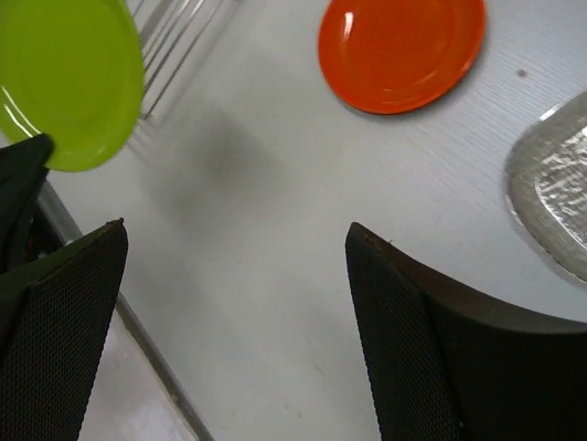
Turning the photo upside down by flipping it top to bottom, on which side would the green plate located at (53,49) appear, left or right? left
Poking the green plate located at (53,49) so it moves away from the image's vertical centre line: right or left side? right
